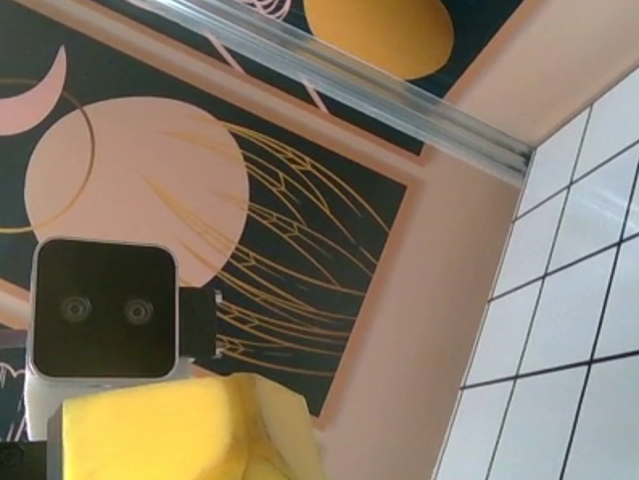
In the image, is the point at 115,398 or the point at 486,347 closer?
the point at 115,398

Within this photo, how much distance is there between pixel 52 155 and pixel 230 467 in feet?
2.27

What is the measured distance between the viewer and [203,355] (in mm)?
192

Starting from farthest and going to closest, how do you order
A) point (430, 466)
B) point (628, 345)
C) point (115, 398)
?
point (430, 466)
point (628, 345)
point (115, 398)

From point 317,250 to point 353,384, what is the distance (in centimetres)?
16.1

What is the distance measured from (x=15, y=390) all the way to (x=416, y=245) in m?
0.48

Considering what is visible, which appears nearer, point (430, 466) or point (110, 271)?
point (110, 271)

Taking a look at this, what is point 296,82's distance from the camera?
81.2 cm

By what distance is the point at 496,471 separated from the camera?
1.673ft

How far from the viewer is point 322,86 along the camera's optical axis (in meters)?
0.81

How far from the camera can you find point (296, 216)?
760mm

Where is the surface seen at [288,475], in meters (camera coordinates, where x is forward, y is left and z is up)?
(0.099, 0.005, -0.038)

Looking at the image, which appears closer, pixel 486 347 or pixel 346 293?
pixel 486 347

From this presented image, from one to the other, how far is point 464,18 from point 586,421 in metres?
0.44

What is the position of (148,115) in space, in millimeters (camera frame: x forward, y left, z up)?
(752, 201, 146)

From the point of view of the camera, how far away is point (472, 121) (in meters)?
0.82

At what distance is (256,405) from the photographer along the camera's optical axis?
100 millimetres

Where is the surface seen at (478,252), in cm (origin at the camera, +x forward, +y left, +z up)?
(78.4, -19.2, -1.6)

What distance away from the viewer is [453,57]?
74.3cm

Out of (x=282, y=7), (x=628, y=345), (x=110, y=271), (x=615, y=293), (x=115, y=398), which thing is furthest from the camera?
(x=282, y=7)

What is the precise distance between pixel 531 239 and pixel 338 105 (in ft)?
0.98

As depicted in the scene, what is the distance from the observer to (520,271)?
64.5 cm

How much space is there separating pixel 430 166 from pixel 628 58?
0.25 meters
